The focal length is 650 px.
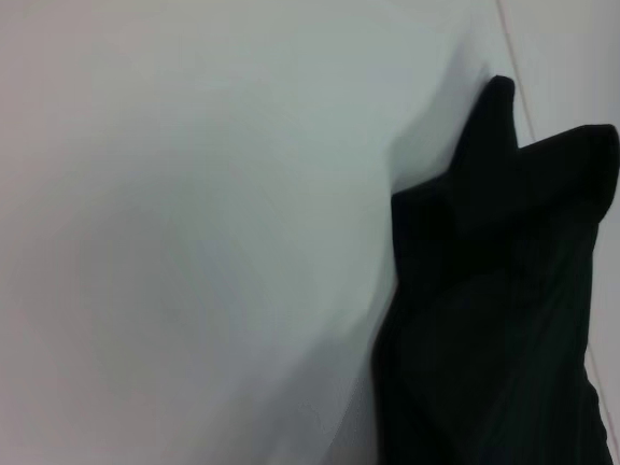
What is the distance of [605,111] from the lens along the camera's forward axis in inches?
20.99

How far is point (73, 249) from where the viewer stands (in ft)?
0.421

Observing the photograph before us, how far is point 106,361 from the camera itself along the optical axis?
0.439 feet

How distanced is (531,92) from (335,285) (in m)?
0.229

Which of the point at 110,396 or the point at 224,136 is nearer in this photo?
the point at 110,396

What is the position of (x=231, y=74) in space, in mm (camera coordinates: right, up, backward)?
(-20, 41, -169)

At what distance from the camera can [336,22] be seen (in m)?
0.212

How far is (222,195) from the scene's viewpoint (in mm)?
164

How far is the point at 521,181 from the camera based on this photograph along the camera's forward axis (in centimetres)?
25.6

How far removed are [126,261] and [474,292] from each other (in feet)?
0.472

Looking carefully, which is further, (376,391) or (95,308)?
(376,391)

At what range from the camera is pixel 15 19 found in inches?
4.72

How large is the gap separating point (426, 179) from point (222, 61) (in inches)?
4.78

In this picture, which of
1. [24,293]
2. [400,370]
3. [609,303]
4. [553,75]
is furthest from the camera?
[609,303]

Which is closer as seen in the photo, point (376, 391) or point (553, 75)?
point (376, 391)

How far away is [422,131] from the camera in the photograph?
0.857 feet

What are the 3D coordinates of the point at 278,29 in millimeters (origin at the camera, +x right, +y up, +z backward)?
(-9, 58, -186)

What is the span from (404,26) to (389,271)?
0.309ft

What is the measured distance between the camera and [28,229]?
121 millimetres

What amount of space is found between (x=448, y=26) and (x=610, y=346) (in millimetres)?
334

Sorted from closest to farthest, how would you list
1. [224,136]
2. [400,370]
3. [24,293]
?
1. [24,293]
2. [224,136]
3. [400,370]

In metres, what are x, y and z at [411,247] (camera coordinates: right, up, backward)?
(0.037, -0.005, -0.240)

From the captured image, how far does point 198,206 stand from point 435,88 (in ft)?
0.490
